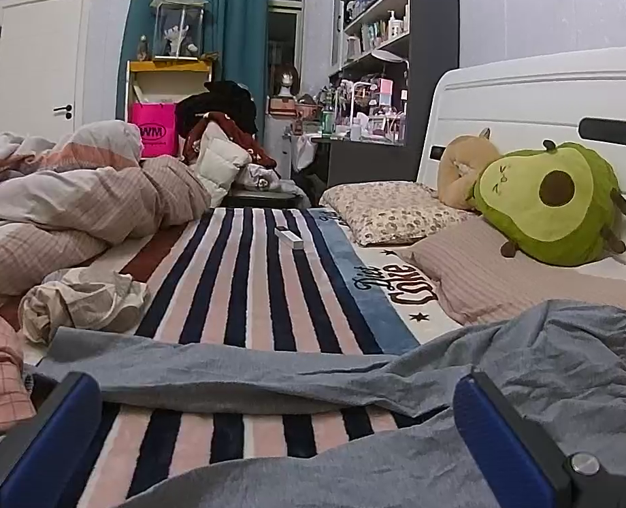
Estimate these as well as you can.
Q: Does the avocado plush appear closer to the camera than the spot at pixel (205, 0) in this picture?
A: yes
Q: Where in the image do you see the white headboard, and how far from the camera (in millimeters)?
A: (621, 101), 735 millimeters
Q: Which is the far one, the spot at pixel (24, 103) or the crumpled cloth located at (84, 298)? Tell me briefly.
A: The spot at pixel (24, 103) is further.
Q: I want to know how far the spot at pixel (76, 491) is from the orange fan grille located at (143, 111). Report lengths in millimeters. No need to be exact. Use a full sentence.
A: The camera can't see the orange fan grille from here.
